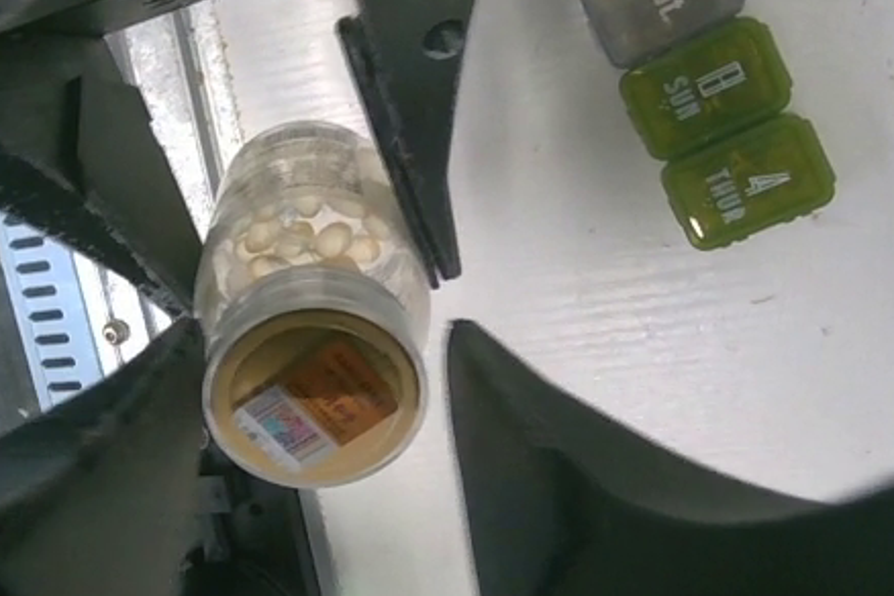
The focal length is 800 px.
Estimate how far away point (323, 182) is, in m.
0.17
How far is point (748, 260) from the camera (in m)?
0.25
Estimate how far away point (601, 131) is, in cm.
25.5
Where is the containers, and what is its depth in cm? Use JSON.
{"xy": [690, 52], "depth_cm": 21.9}
